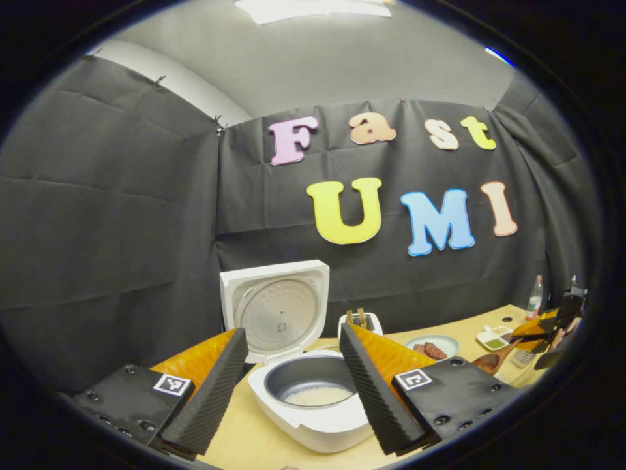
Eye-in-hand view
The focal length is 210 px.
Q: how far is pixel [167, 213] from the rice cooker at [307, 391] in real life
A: 96.9 cm
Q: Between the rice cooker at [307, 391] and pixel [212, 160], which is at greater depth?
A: Pixel [212, 160]
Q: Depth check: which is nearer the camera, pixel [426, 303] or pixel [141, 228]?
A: Pixel [141, 228]
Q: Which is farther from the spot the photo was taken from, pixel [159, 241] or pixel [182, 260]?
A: Pixel [182, 260]
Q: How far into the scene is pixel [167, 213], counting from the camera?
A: 78.5 cm
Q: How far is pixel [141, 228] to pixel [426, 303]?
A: 130.5 cm
